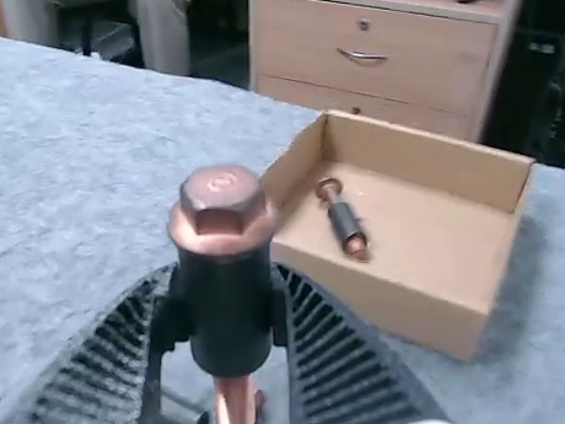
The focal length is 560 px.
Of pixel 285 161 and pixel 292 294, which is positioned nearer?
pixel 292 294

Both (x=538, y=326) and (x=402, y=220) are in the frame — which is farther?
(x=402, y=220)

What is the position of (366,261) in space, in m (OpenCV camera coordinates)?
(0.053, 0.031, 0.351)

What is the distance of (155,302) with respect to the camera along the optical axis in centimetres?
11.1

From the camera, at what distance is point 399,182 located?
0.414 metres

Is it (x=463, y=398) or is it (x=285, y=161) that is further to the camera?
(x=285, y=161)

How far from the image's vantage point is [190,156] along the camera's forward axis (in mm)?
443

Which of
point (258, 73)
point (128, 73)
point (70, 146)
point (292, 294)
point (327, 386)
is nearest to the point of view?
point (327, 386)

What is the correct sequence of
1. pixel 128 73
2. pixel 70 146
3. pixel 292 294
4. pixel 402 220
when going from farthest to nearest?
1. pixel 128 73
2. pixel 70 146
3. pixel 402 220
4. pixel 292 294

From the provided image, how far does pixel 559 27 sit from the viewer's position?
1335 millimetres

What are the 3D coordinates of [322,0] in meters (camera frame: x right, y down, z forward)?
(0.077, -0.406, 1.066)

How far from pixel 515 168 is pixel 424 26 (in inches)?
28.51

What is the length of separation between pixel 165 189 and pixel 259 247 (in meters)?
0.314

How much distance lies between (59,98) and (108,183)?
15.4cm

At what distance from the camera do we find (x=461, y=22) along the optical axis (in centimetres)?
99.3

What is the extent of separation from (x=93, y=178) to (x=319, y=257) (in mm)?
209

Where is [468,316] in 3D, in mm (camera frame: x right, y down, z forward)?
(90, 51, 277)

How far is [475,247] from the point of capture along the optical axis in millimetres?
362

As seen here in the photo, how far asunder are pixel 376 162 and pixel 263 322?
0.313 metres

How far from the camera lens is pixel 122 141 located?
1.506 ft

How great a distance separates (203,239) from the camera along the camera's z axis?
10.5 cm

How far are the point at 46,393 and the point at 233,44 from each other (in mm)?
2095

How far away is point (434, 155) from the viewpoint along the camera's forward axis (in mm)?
396
